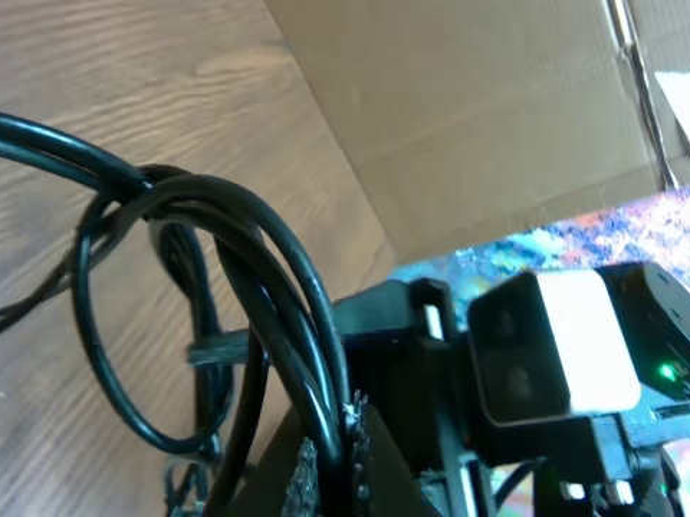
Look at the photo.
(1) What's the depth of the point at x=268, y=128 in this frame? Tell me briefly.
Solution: The z-distance from the camera to the point at x=268, y=128 is 0.629 m.
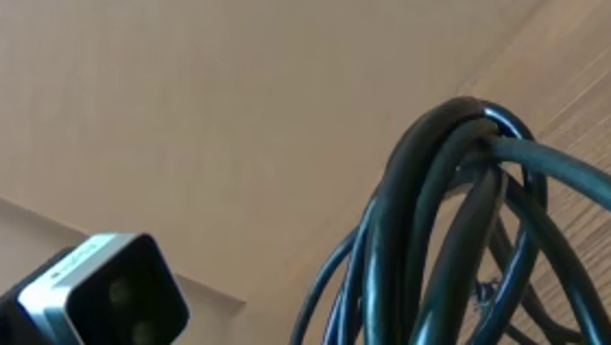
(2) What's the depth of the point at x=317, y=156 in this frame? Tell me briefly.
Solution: The z-distance from the camera to the point at x=317, y=156 is 0.853 m.
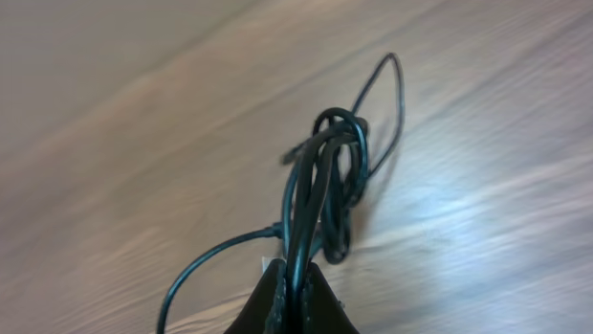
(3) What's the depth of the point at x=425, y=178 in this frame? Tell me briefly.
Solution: The z-distance from the camera to the point at x=425, y=178 is 0.312 m.
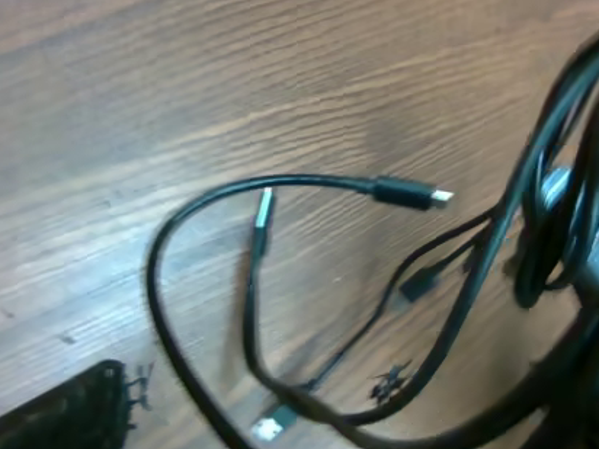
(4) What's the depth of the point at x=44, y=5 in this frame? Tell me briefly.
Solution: The z-distance from the camera to the point at x=44, y=5 is 0.344 m.
